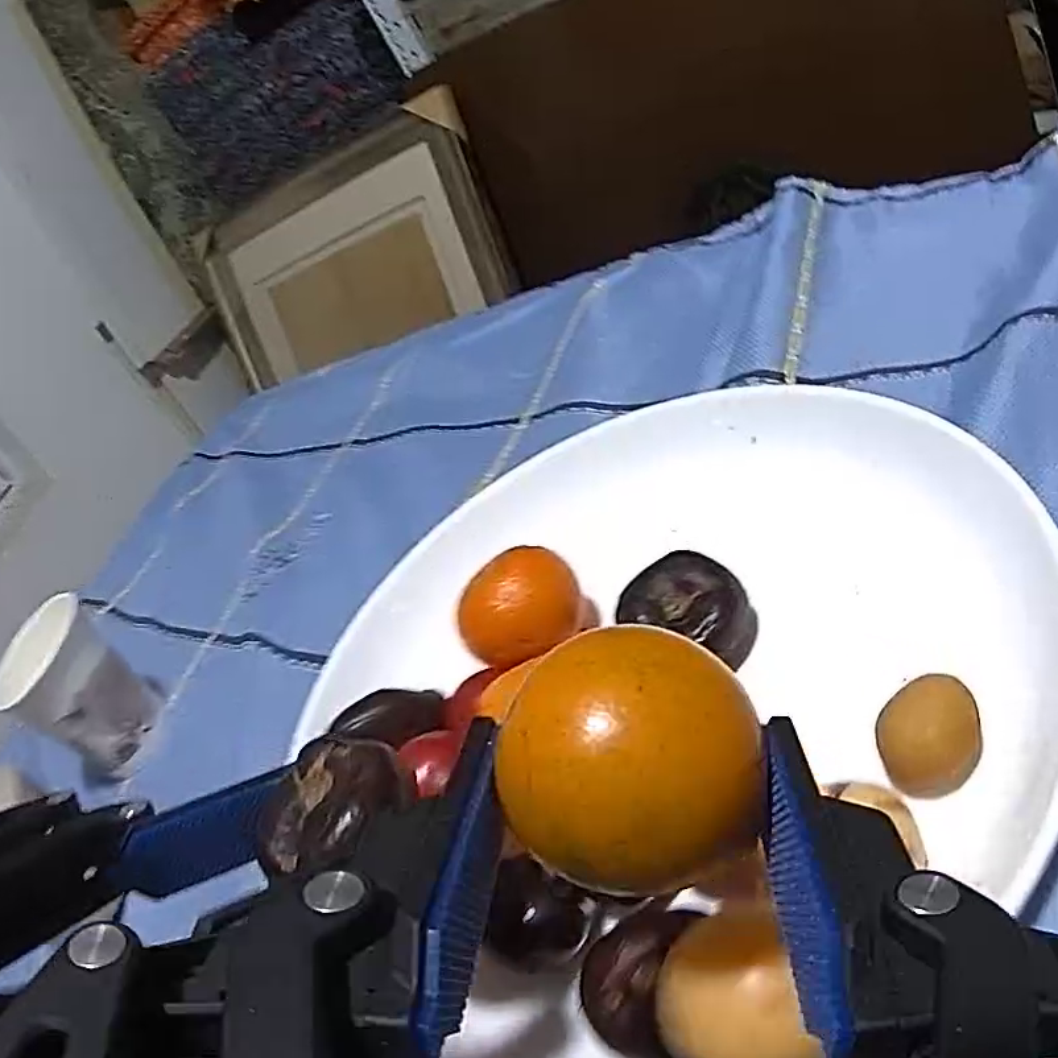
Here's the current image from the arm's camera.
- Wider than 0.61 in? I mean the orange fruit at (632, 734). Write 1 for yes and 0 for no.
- 1
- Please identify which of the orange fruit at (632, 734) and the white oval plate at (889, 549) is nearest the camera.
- the orange fruit
